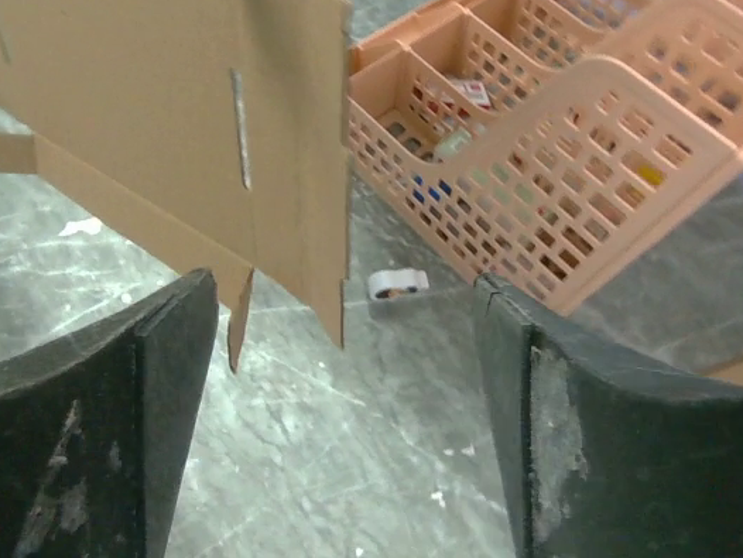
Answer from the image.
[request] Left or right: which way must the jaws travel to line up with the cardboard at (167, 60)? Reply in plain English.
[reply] In the photo, the cardboard at (167, 60) is found to the left of the gripper.
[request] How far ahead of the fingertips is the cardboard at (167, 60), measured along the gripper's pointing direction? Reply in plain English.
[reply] The gripper's remaining advance to be level with the cardboard at (167, 60) is 9.7 centimeters.
